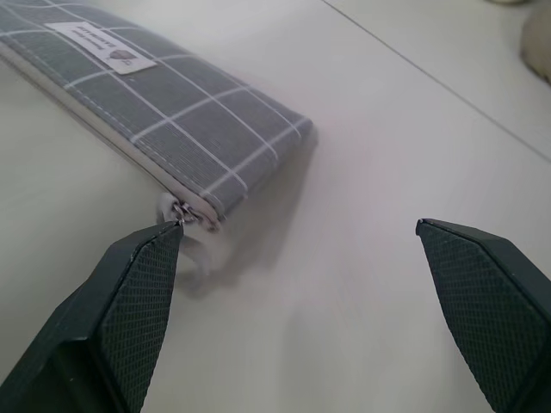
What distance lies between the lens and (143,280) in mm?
73

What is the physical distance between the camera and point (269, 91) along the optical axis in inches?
9.81

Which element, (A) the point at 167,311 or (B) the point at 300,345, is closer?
(A) the point at 167,311

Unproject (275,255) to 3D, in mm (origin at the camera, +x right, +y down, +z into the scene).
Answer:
(2, 28, 189)

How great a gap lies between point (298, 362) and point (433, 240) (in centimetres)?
10.1

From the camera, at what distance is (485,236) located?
7.8 centimetres

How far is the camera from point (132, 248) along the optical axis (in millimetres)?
73

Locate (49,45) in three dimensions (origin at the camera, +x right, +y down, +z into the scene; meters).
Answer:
(-0.111, -0.080, 0.169)

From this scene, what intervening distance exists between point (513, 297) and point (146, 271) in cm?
7.3

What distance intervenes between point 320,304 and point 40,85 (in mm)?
174

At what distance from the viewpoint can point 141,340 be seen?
2.73 inches

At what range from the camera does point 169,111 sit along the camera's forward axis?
0.551 ft

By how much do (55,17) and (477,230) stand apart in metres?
0.23

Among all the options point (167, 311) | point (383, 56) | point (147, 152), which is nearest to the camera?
point (167, 311)

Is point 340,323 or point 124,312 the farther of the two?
point 340,323

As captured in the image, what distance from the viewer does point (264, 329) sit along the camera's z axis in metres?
0.17

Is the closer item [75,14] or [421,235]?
[421,235]

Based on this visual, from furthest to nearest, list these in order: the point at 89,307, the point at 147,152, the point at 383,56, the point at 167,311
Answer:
the point at 383,56, the point at 147,152, the point at 167,311, the point at 89,307

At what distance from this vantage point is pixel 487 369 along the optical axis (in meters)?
0.07

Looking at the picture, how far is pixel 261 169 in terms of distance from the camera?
17.4 centimetres

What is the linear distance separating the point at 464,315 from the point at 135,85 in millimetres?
169

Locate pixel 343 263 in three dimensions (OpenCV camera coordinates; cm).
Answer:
(4.0, 3.2, 19.0)

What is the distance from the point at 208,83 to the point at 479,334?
0.585 ft
